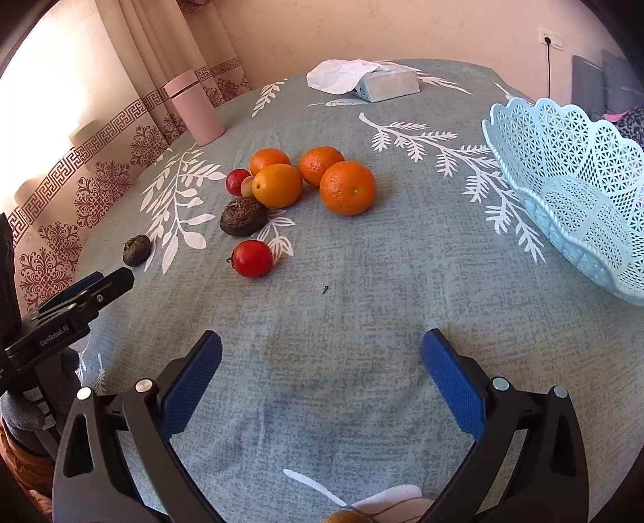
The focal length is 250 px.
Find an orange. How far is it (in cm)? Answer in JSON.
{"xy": [347, 186], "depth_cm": 15.7}
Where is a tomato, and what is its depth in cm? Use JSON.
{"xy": [251, 258], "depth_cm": 15.7}
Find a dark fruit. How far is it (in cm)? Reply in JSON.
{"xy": [244, 215], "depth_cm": 18.8}
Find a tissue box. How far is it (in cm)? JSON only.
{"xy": [378, 86], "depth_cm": 28.2}
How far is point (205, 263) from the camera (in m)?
0.194
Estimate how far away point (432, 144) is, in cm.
20.6
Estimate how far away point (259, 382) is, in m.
0.118
